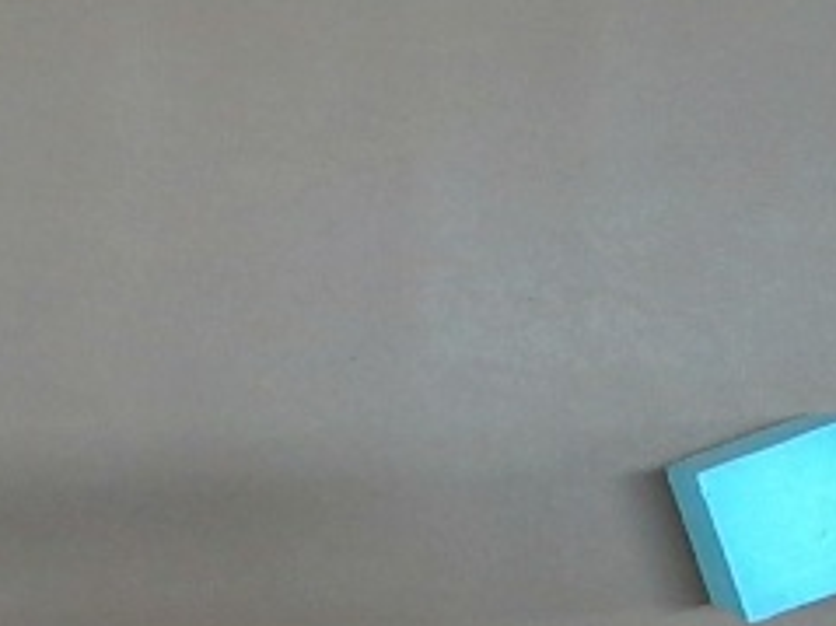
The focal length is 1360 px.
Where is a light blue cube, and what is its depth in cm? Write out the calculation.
Location: (788, 519)
Edge pixels: (759, 432), (818, 600)
Size in pixels = √((818 - 759)² + (600 - 432)²) = 178 px
Actual size ≈ 6.5 cm
Depth = focal length · actual size / size in pixels = 1360 · 6.5 / 178 = 49.7 cm
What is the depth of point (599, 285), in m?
0.538
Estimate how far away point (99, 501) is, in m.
0.553
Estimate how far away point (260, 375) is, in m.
0.547
